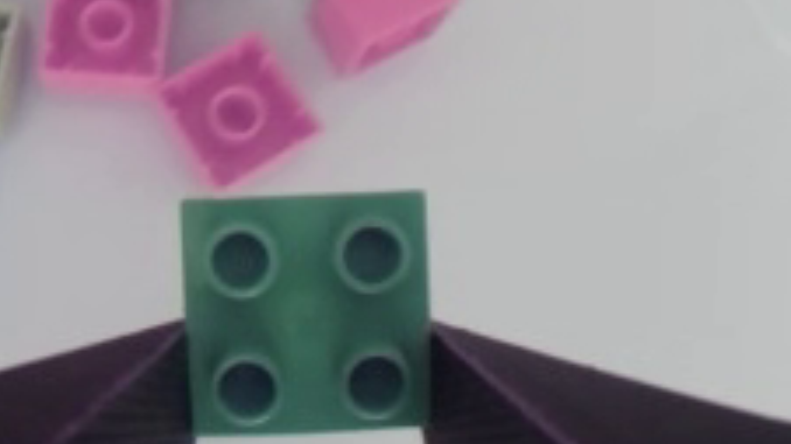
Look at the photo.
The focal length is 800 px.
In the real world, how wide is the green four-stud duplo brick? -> About 3.0 cm across.
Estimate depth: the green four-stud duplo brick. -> Somewhere near 9.4 cm.
